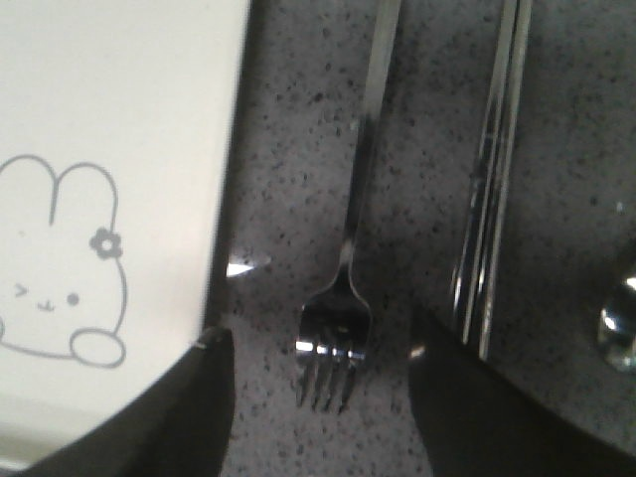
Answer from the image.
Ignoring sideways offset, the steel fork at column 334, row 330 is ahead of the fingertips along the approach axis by 5 cm.
